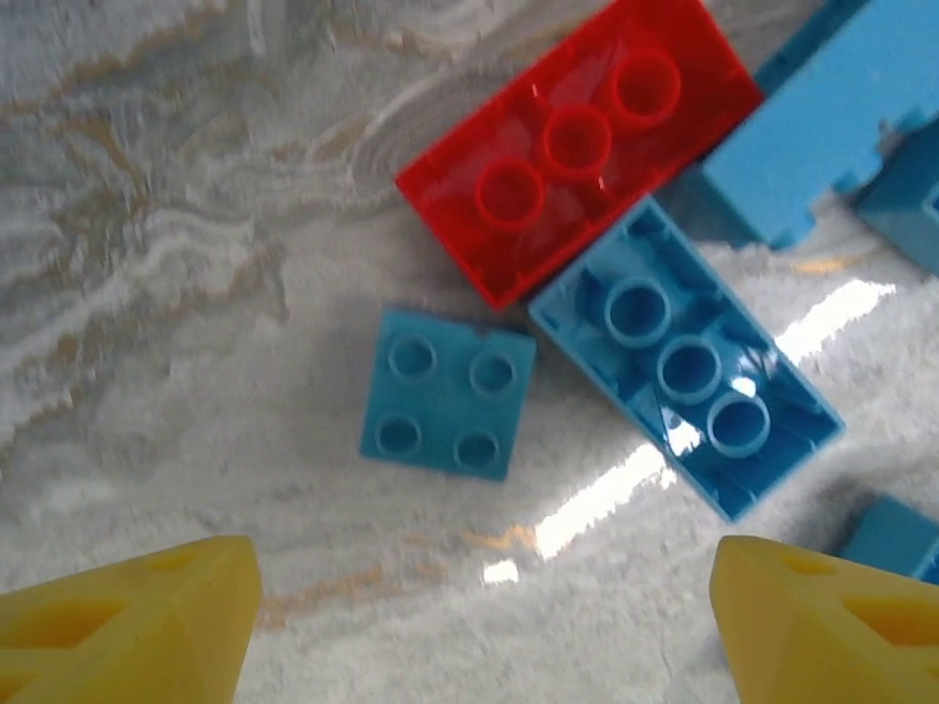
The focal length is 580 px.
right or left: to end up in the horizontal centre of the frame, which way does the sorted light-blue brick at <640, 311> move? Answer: left
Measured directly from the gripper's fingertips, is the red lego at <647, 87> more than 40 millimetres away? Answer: yes
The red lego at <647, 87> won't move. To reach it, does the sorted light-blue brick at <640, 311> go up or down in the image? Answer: up
